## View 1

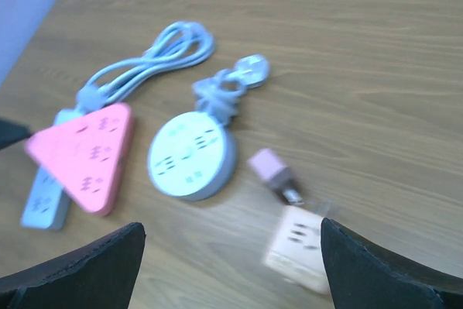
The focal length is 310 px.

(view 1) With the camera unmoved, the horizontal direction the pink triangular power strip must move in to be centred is right.
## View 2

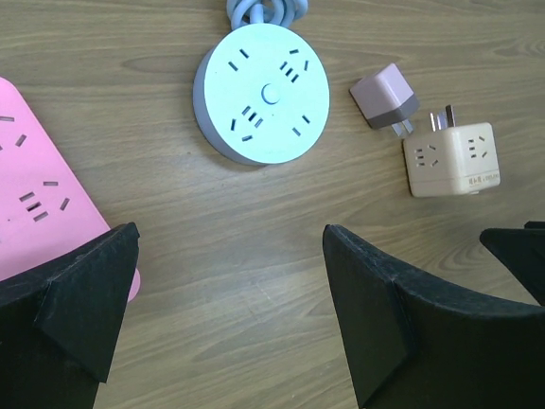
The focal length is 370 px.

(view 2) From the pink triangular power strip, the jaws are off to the right as seen in the photo.
